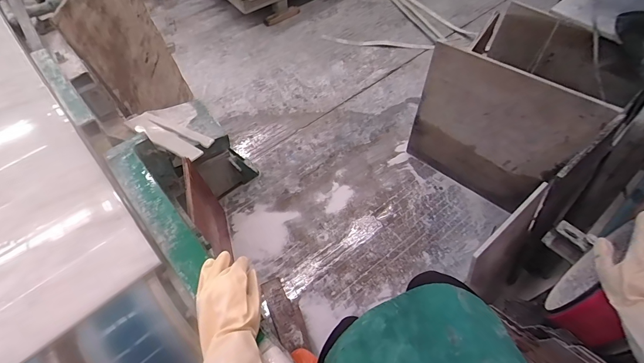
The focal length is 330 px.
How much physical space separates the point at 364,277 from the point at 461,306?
30.41 inches

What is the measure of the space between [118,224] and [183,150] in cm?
60.5

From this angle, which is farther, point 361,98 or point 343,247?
point 361,98

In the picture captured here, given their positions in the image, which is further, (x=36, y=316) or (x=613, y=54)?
(x=613, y=54)

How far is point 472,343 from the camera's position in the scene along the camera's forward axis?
1.553 feet

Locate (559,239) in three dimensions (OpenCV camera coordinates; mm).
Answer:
(636, 156, 881)

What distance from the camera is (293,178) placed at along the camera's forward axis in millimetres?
1537

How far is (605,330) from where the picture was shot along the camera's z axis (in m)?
0.557

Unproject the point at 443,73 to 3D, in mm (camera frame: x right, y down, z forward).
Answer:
(424, -375, 1149)

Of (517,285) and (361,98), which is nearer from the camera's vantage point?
(517,285)

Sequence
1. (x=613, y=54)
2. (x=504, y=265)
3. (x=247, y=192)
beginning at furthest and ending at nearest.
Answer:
1. (x=247, y=192)
2. (x=504, y=265)
3. (x=613, y=54)

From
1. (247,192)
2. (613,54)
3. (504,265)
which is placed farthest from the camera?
(247,192)

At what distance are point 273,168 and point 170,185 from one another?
2.309 ft

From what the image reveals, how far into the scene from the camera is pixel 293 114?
1.750m

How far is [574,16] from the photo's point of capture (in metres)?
0.983

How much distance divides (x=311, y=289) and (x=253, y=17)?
1741 mm

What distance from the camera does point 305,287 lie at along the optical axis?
1271mm

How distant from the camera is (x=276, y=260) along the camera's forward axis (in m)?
1.329

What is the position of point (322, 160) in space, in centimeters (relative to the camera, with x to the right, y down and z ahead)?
(0.4, -10.0, 158.8)

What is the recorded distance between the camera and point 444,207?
1.420 metres

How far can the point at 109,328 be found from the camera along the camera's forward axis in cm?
50.3

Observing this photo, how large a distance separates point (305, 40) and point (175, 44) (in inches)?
32.86

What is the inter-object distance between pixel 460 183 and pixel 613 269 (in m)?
1.002
